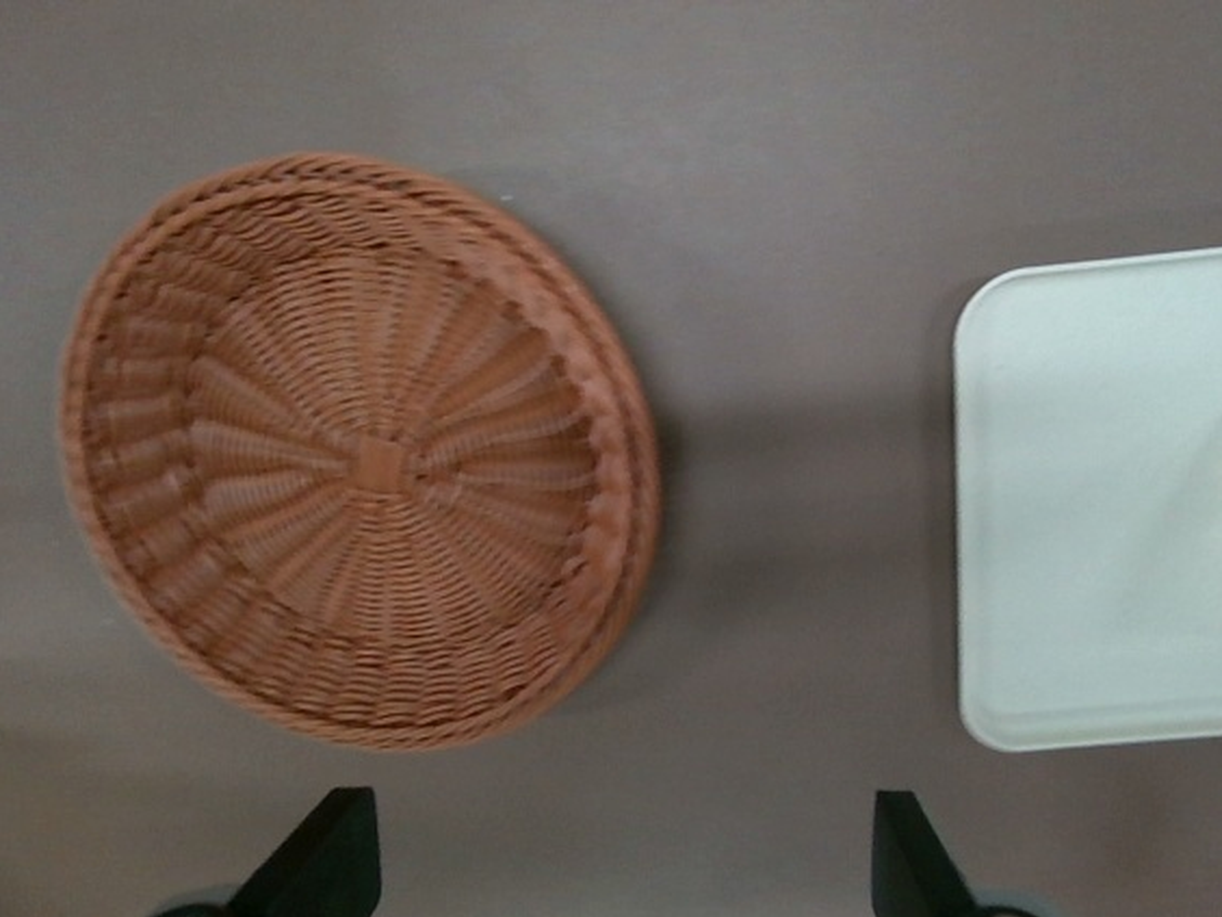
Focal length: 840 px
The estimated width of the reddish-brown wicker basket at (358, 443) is 29cm.
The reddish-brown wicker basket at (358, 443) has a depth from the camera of 44cm.
